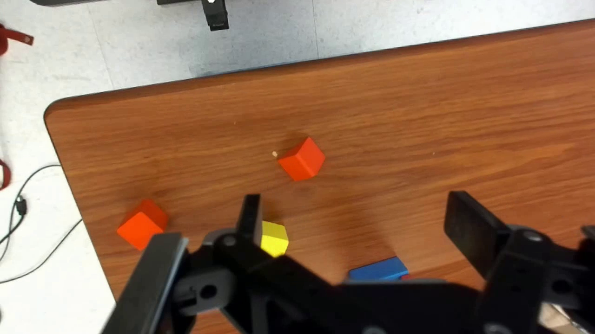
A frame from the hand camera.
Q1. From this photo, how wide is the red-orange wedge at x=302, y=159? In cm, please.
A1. Around 3.9 cm across.

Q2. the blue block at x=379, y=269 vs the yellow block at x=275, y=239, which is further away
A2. The blue block is farther.

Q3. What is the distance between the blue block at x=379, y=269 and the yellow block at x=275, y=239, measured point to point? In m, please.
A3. The distance is about 0.134 m.

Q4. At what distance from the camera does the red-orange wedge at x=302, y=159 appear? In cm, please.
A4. Somewhere near 30.9 cm.

